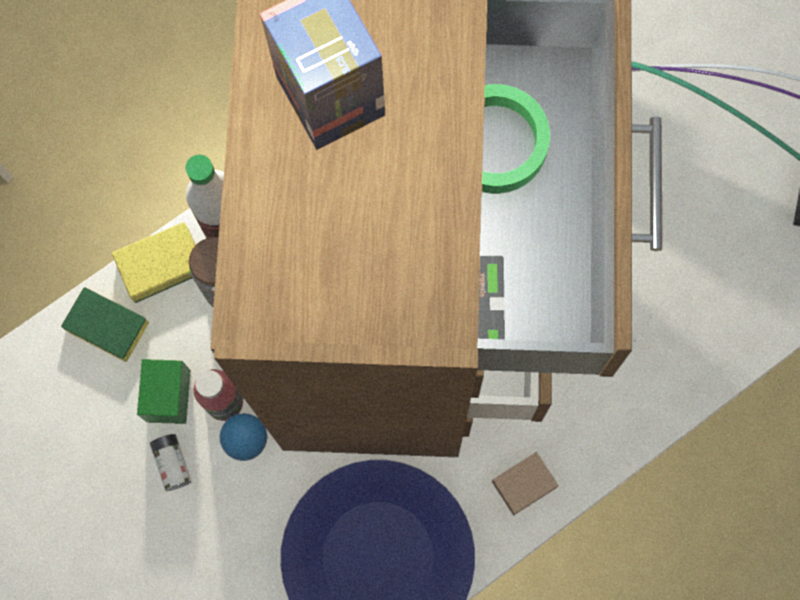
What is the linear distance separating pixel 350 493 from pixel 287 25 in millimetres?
725

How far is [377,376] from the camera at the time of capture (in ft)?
3.687

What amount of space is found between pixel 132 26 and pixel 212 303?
1.100 metres

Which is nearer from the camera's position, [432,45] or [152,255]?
[432,45]

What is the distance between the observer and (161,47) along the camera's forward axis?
253.5 cm

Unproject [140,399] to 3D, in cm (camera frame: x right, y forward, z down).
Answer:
(-30.5, 156.9, 11.7)

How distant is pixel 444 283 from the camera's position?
3.572ft

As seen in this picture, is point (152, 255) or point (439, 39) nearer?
point (439, 39)

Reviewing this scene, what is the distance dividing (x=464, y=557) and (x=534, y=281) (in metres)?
0.467

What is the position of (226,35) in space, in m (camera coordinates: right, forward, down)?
(-0.330, 2.539, -0.503)

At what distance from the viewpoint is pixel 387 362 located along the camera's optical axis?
1073 mm

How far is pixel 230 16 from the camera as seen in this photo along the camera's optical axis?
8.363 ft

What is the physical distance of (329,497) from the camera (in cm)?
158.6

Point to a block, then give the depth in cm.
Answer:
[163,391], 157.1 cm

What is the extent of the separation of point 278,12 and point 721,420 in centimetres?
154.4

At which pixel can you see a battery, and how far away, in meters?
(170,462), 1.580 meters

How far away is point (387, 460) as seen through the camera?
5.211ft

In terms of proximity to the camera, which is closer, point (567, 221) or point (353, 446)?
point (567, 221)

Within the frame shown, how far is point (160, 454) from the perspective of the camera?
1583 mm
